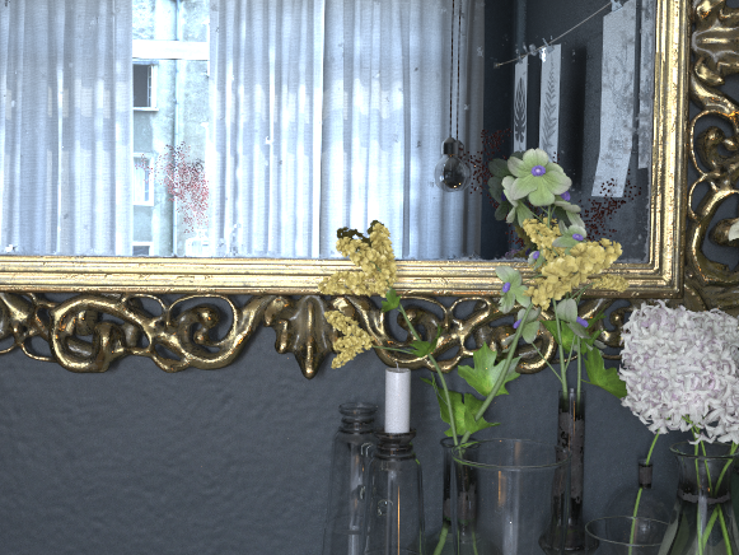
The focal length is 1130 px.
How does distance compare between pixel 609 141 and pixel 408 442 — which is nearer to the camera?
pixel 408 442

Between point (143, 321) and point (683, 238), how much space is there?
62 centimetres

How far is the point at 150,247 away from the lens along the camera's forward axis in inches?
50.5

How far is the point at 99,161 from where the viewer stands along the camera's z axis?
127 centimetres

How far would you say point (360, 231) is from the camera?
1.29 metres

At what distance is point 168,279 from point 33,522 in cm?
32

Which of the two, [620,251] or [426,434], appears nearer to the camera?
[620,251]

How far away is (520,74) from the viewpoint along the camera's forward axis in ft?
4.19

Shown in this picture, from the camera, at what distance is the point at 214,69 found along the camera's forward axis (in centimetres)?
127

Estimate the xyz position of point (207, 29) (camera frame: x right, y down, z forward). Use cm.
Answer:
(-18, -28, 126)

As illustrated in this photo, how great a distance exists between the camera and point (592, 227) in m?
1.30

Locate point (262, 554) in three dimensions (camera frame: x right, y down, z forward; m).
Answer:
(-0.12, 0.32, 1.34)

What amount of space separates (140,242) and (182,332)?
0.37ft

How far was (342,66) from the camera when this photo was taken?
1.27 m

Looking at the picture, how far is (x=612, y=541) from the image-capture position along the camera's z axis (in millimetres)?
1125

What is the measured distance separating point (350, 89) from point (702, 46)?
410 mm

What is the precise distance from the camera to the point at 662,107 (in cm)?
128

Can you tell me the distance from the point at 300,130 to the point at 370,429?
34cm

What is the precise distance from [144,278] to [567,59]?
539mm

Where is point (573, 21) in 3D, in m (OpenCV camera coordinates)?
(0.23, -0.29, 1.27)

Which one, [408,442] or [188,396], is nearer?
[408,442]
